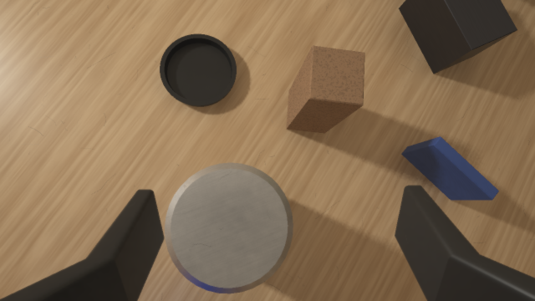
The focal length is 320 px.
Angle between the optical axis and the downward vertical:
11 deg
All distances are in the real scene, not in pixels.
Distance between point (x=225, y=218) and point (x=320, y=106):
11 centimeters
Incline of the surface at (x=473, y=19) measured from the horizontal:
0 deg
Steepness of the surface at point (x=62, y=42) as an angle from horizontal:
0 deg
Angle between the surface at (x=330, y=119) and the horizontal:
90 deg
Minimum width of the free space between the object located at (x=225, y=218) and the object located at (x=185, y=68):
7 centimeters
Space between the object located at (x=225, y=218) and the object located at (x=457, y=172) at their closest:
14 centimeters
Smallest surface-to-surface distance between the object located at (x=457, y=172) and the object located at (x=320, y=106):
8 centimeters
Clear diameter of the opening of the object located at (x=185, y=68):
6 centimeters
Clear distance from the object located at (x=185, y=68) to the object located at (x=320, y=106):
5 centimeters
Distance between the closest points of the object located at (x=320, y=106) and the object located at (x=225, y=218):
6 centimeters
